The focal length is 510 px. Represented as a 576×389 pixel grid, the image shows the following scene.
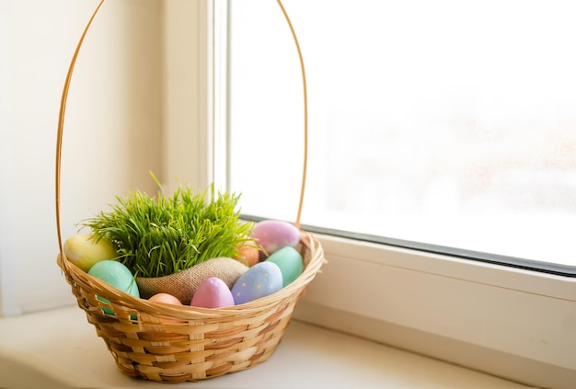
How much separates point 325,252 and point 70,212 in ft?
1.33

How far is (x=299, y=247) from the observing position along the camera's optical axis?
0.72m

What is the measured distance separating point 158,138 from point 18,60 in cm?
26

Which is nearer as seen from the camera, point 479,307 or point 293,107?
point 479,307

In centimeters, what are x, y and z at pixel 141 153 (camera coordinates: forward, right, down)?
(90, -26, -7)

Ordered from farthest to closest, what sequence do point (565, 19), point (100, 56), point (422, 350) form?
point (100, 56) → point (422, 350) → point (565, 19)

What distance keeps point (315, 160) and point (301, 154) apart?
40mm

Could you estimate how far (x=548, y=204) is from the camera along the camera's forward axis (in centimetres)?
58

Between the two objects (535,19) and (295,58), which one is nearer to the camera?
(535,19)

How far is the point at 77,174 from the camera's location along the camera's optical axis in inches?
31.7

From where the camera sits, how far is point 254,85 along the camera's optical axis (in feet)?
2.91

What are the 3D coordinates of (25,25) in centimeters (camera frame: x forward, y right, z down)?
(73, -38, -24)

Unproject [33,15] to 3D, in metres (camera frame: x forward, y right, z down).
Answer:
(0.74, -0.37, -0.26)

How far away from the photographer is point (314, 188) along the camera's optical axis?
2.70 ft

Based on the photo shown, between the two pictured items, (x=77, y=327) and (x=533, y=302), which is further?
(x=77, y=327)

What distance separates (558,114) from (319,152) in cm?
35

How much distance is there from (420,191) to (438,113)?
11 centimetres

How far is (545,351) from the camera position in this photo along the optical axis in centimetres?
56

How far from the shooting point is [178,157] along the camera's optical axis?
0.91m

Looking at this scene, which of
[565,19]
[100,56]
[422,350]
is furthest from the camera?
[100,56]

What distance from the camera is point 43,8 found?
2.45 feet

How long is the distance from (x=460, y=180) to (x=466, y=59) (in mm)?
151

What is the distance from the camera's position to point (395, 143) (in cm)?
70
